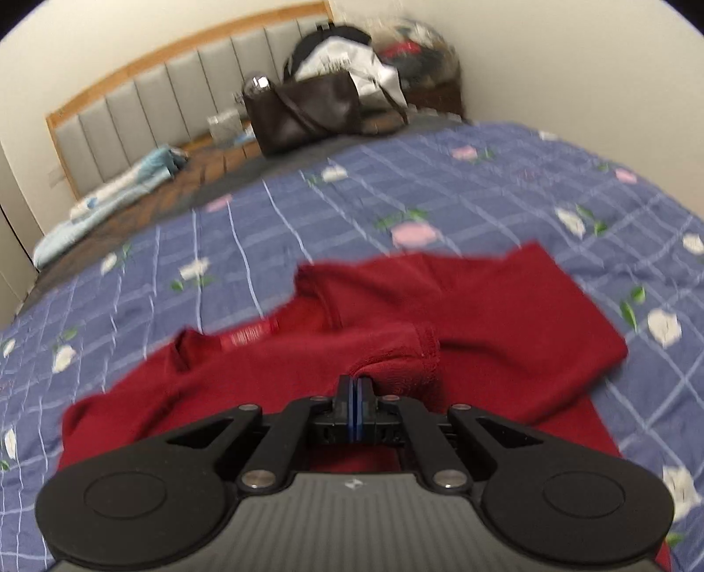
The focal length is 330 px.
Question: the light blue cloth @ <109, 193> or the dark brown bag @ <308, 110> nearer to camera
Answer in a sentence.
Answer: When the light blue cloth @ <109, 193> and the dark brown bag @ <308, 110> are compared by distance to the camera, the closer is the dark brown bag.

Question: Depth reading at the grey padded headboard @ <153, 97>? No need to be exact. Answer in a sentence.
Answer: In this image, the depth of the grey padded headboard @ <153, 97> is roughly 99 centimeters.

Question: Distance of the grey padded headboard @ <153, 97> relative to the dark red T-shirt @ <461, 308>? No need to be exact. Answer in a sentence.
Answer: distance from the dark red T-shirt @ <461, 308> to the grey padded headboard @ <153, 97> is roughly 152 centimeters

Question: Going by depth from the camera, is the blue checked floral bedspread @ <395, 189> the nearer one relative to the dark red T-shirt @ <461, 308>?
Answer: no

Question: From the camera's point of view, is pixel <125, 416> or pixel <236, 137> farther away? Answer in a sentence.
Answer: Between pixel <125, 416> and pixel <236, 137>, the one that lies farther from the camera is pixel <236, 137>.

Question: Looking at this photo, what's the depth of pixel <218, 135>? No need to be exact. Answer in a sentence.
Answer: Pixel <218, 135> appears at a camera distance of 110 centimeters.

